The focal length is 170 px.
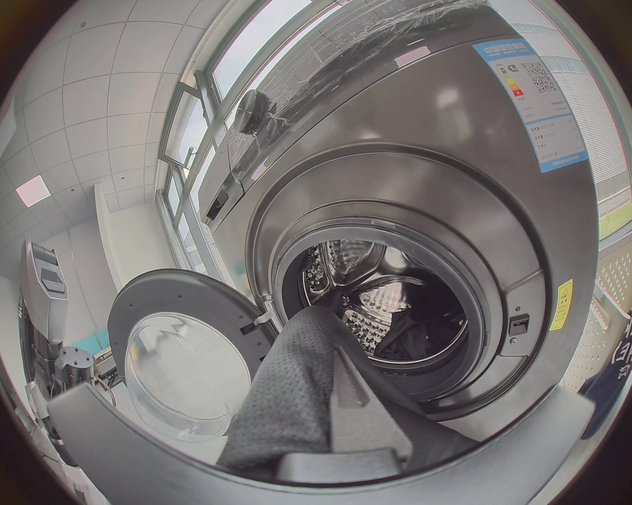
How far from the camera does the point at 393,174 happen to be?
0.129 m

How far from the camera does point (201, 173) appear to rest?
1.833m

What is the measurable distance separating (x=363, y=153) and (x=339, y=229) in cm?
7.7

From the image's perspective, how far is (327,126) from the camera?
0.137 metres

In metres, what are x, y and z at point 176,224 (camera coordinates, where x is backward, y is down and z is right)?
(-2.974, -0.595, -2.963)

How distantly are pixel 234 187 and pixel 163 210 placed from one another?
165.84 inches

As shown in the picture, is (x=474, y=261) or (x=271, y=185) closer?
(x=474, y=261)

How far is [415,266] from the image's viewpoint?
0.422 meters

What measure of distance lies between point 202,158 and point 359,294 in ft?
7.477

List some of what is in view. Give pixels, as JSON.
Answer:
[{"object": "black garment", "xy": [289, 394]}]

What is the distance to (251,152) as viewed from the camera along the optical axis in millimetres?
194

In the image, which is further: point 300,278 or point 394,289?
point 394,289

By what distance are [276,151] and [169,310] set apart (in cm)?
34.6

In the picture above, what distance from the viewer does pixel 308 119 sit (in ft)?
0.467

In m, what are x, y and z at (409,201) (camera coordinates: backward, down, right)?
(-0.132, -0.043, 0.080)

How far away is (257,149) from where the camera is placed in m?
0.187

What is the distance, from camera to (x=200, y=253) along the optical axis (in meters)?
2.306

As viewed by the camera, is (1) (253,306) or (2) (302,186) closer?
(2) (302,186)
